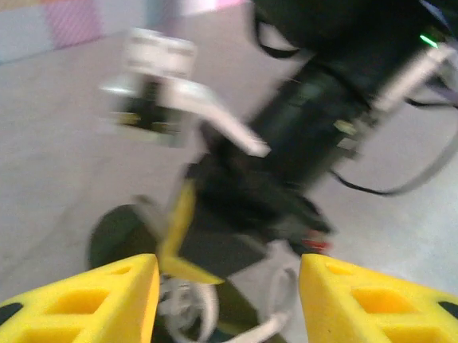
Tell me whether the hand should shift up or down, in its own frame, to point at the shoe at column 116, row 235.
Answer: You'd move down.
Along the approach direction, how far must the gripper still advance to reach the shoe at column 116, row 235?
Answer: Around 0.171 m to go.
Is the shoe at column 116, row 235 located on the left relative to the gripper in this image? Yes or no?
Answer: Yes
